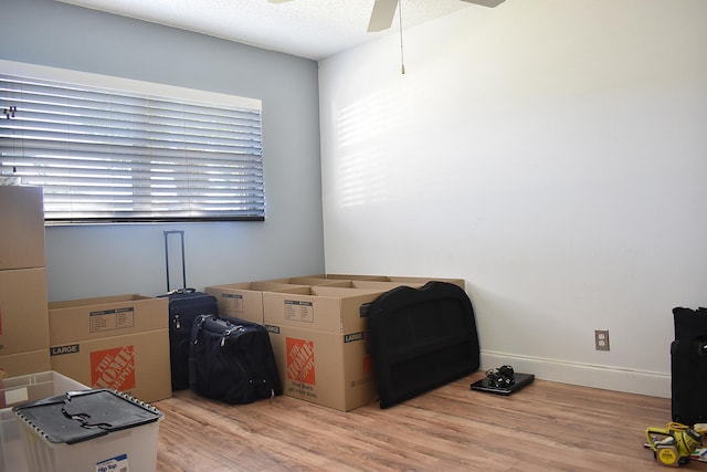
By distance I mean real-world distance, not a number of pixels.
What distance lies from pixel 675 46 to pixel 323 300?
226 centimetres

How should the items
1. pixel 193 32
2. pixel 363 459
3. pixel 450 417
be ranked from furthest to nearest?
pixel 193 32 → pixel 450 417 → pixel 363 459

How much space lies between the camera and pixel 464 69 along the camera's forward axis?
11.6 feet

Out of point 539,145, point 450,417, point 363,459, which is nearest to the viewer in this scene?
point 363,459

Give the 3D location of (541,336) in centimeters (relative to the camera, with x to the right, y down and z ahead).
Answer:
(114, 61, 324)

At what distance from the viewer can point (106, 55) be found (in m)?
3.40

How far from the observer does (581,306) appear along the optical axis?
3066 mm

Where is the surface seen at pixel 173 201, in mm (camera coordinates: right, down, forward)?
(-1240, -237, 3688)

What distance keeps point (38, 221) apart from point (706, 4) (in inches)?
137

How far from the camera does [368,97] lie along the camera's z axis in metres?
4.15

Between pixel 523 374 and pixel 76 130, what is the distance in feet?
10.3

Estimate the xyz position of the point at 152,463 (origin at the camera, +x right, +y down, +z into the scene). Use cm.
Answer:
(-66, 75, 175)

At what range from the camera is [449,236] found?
3.67 m

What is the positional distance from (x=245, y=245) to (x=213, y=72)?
4.26 feet

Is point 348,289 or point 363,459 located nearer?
point 363,459

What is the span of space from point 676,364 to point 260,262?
111 inches

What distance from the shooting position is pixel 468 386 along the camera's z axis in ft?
10.6

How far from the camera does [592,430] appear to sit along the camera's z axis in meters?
2.43

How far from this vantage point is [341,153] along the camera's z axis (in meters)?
4.38

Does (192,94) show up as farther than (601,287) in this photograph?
Yes

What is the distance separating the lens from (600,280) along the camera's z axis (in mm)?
2992

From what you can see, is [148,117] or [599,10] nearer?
[599,10]

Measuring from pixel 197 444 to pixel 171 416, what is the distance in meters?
0.51
